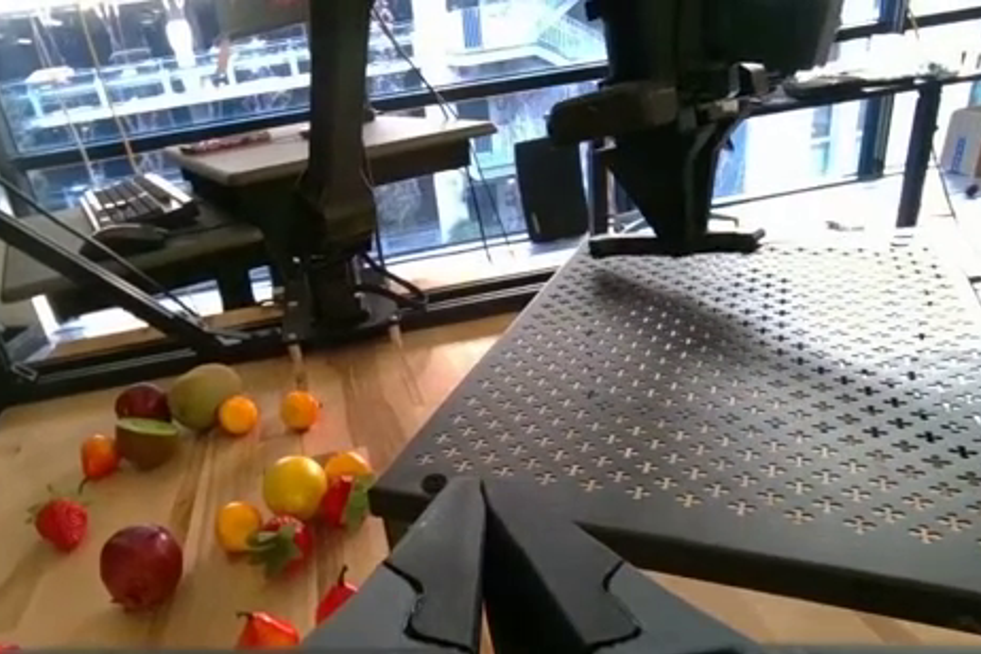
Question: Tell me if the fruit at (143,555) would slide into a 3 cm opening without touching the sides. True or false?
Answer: false

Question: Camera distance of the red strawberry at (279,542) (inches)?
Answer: 16.4 in

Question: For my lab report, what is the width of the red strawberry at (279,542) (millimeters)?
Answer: 33 mm

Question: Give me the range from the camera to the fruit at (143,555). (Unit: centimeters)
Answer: 39.8 cm

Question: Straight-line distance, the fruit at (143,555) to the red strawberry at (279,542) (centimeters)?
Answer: 7.8 cm

